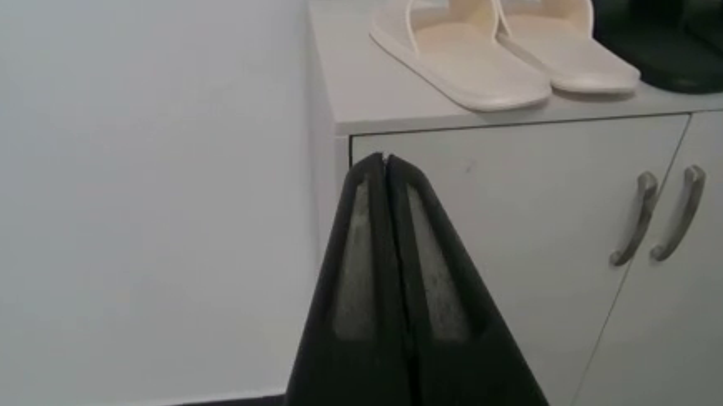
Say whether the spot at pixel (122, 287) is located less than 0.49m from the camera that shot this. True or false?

false

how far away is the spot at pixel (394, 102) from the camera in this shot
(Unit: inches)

The distance from the camera to the spot at pixel (394, 102) is 13.3in.

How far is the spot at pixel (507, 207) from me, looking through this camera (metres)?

Measured from the camera, the spot at pixel (507, 207) is 0.383m away.

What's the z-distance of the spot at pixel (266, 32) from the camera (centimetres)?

The estimated depth of the spot at pixel (266, 32) from the camera is 55.5cm.

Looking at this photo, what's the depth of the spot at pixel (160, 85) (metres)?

Seen from the camera, the spot at pixel (160, 85) lies at a depth of 0.567m.

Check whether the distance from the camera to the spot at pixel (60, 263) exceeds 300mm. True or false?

true

